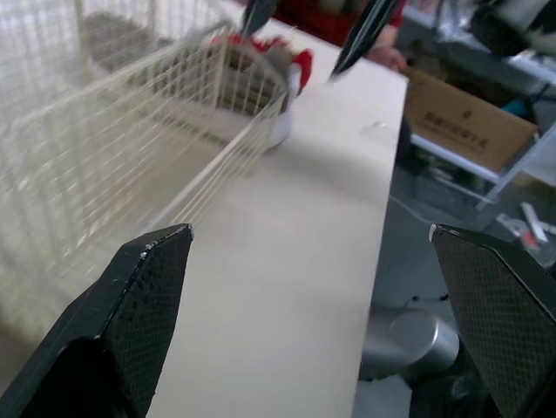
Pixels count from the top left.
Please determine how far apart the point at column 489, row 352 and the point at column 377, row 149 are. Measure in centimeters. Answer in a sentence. The distance separating the point at column 489, row 352 and the point at column 377, row 149 is roughly 45 centimeters.
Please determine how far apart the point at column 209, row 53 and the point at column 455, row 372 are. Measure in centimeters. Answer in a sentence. The distance separating the point at column 209, row 53 and the point at column 455, row 372 is roughly 43 centimeters.
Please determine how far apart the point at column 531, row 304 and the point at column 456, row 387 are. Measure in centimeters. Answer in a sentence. The distance separating the point at column 531, row 304 and the point at column 456, row 387 is roughly 37 centimeters.
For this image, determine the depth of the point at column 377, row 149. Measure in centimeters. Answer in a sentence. The z-distance from the camera to the point at column 377, row 149 is 50 centimeters.
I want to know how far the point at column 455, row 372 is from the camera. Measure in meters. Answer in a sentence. The distance between the lens and the point at column 455, row 372 is 0.38 meters.
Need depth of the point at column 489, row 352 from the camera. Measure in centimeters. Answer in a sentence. Along the camera's viewing axis, the point at column 489, row 352 is 7 centimeters out.
